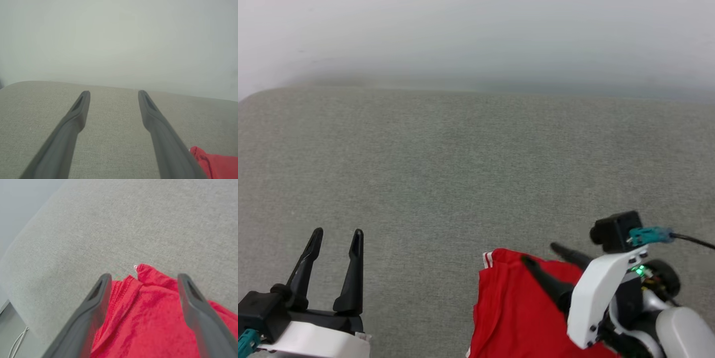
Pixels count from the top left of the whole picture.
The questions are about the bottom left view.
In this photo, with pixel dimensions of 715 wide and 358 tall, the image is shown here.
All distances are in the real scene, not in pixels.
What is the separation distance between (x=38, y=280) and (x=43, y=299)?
4.9 cm

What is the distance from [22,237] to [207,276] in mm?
490

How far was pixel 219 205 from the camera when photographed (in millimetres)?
222

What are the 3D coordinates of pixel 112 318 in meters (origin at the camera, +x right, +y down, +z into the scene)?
(-0.006, 0.051, 0.173)

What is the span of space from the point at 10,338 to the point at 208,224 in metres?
1.05

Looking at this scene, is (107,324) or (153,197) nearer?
(107,324)

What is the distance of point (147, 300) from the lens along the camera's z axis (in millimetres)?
166

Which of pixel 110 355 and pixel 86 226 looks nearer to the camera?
pixel 110 355

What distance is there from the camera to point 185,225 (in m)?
0.23

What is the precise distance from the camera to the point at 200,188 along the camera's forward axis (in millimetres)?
257

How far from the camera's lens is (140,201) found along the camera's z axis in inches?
12.11

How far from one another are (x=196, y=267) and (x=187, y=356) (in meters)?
0.10

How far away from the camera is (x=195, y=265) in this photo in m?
0.20

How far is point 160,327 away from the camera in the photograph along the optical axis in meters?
0.16

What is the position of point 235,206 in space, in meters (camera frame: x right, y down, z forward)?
(0.160, -0.086, 0.209)

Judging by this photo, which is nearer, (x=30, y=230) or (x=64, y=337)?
(x=64, y=337)

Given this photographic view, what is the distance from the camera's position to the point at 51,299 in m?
0.32

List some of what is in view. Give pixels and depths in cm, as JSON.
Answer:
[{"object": "garment", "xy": [146, 339], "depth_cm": 15.8}]
